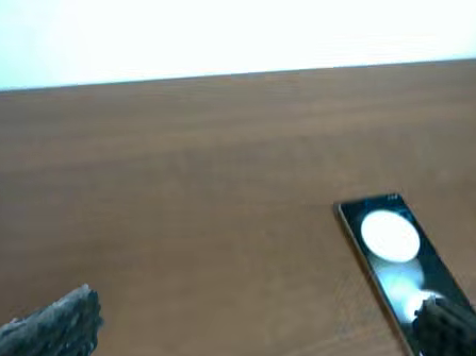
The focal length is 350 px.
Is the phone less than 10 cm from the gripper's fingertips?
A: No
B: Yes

A

